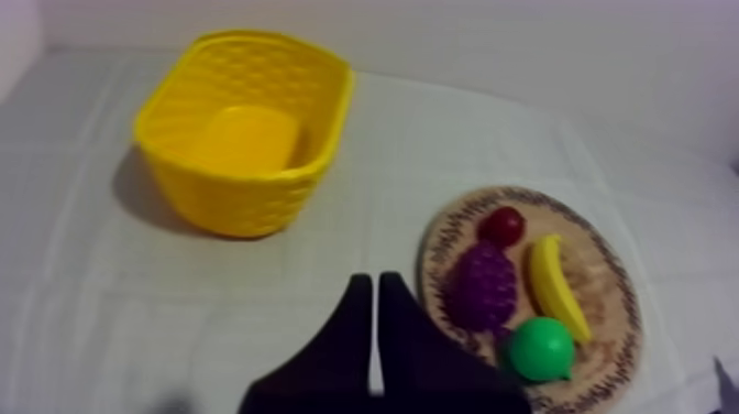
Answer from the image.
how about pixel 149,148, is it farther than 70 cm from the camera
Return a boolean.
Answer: False
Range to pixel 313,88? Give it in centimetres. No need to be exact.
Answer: 51 cm
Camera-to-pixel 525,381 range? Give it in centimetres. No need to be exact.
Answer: 39 cm
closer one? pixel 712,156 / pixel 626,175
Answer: Pixel 626,175
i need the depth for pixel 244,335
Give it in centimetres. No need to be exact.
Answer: 37 cm
